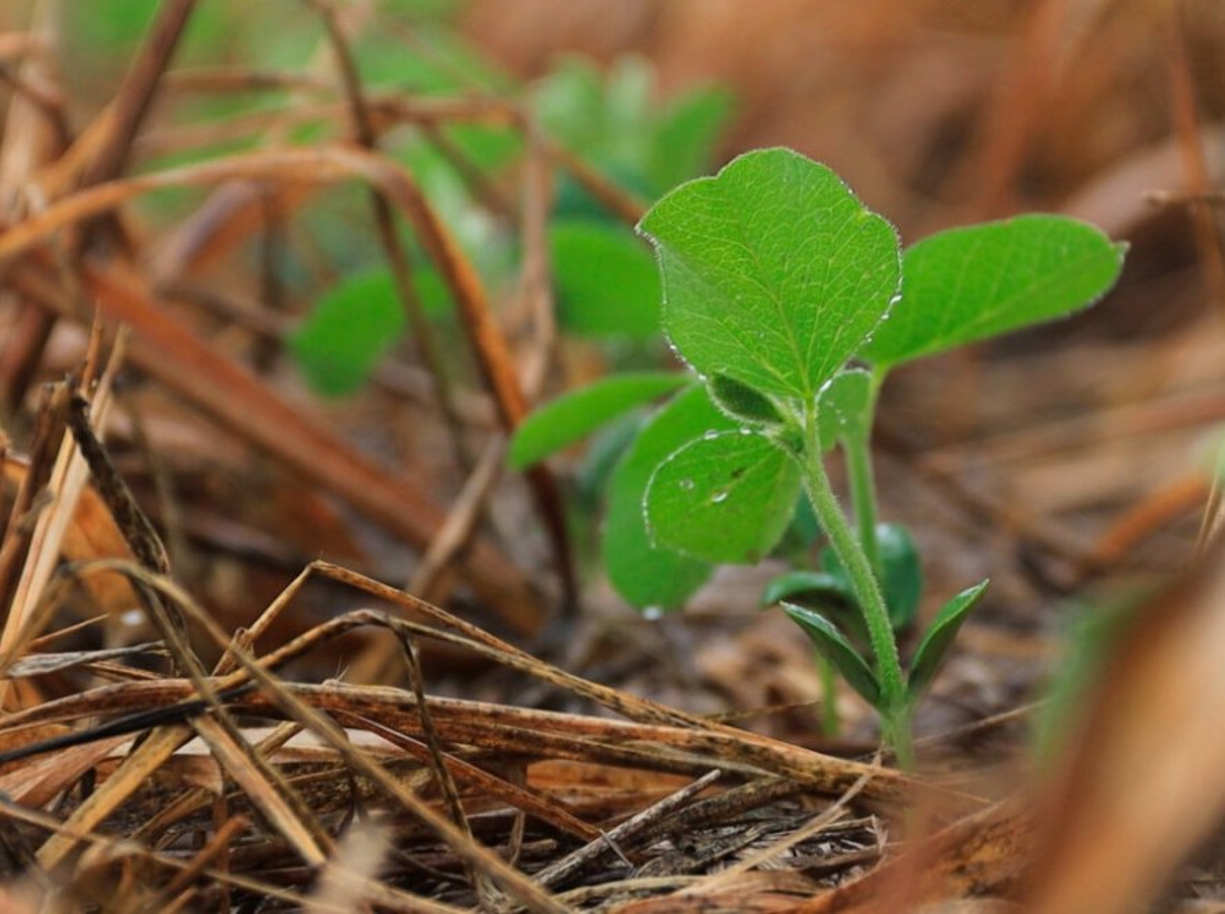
The z-distance from the camera to the plant stem seen at column 862, row 591 is six inches.
Along its longest axis, the plant stem seen at column 862, row 591 measures one inch.
